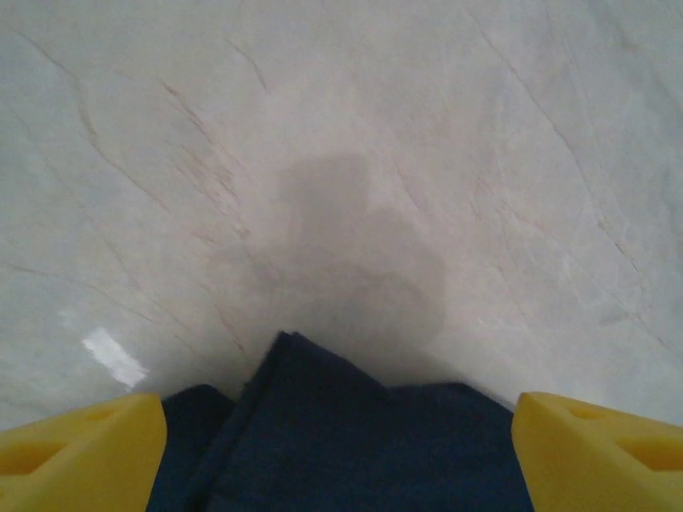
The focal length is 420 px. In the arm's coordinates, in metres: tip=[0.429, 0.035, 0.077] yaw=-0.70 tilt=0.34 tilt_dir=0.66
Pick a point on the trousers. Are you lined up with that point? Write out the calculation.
Trousers: pixel (321, 428)
Where the gripper would land: (325, 339)
Gap right in the picture: about -0.002 m
Gap up in the picture: about -0.033 m
Picture right, in the arm's axes = (cos(yaw), sin(yaw)) = (cos(-0.70), sin(-0.70)) = (0.765, -0.644)
Picture up, in the arm's axes = (-sin(yaw), cos(yaw)) = (0.644, 0.765)
Move = gap right * picture right + gap up * picture up = -0.002 * (0.765, -0.644) + (-0.033) * (0.644, 0.765) = (-0.023, -0.024) m
Goal = tip + move = (0.429, 0.035) + (-0.023, -0.024) = (0.406, 0.011) m
Distance to move = sqrt((-0.023)^2 + (-0.024)^2) = 0.033 m
Lined up (within 0.02 m)? 0.033 >= 0.02, so no
